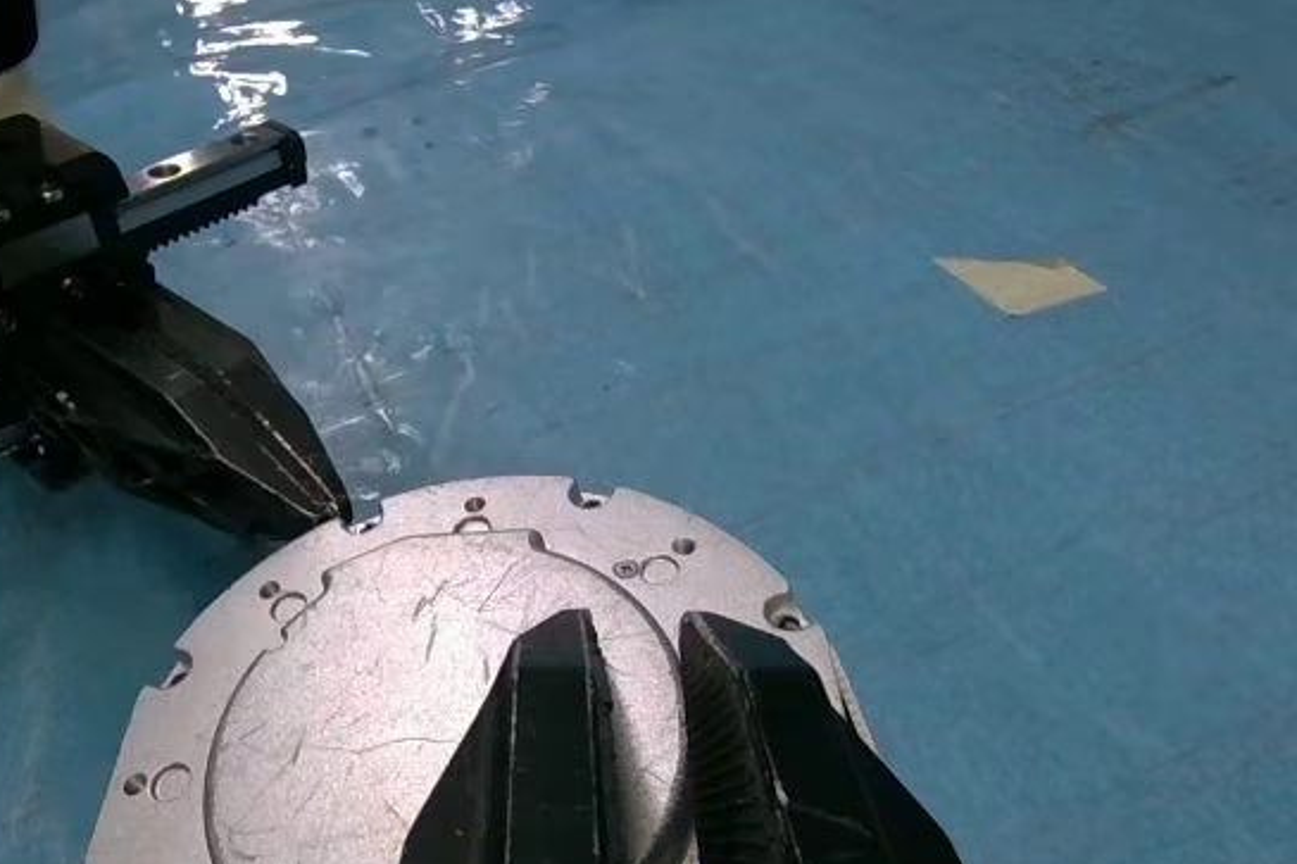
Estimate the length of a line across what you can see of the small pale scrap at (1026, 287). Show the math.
Physical size ≈ 3.0 cm
Edges: (969, 286), (1102, 289)
Size in pixels = √((1102 - 969)² + (289 - 286)²) = 133 px
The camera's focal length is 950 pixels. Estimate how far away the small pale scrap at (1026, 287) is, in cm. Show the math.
Depth = focal length · physical size / size in pixels = 950 · 3.0 / 133 = 21.4 cm
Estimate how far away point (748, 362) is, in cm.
22.5
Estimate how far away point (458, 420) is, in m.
0.226
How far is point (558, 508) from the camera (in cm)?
12.8
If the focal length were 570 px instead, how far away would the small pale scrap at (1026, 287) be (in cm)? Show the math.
Depth = focal length · physical size / size in pixels = 570 · 3.0 / 133 = 12.9 cm
